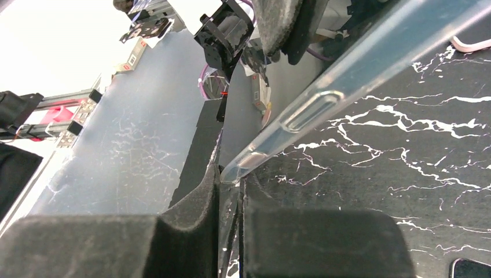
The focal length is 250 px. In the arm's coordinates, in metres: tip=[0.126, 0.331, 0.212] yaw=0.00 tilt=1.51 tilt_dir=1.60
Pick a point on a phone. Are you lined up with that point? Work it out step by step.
Phone: pixel (466, 266)
Where the gripper would land if it went straight down: (299, 247)
Error right in the image ≈ 0.152 m
Error up in the image ≈ -0.033 m
Image right, in the arm's axes = (cos(yaw), sin(yaw)) = (cos(0.00), sin(0.00)) = (1.000, 0.000)
Image up, in the arm's axes = (-sin(yaw), cos(yaw)) = (0.000, 1.000)
Move = error right · image right + error up · image up = 0.152 · (1.000, 0.000) + (-0.033) · (0.000, 1.000) = (0.152, -0.033) m
Goal = tip + move = (0.126, 0.331) + (0.152, -0.033) = (0.278, 0.298) m
Distance to move = √(0.152² + (-0.033)²) = 0.156 m
Lined up (within 0.02 m)? 0.156 ≥ 0.02, so no
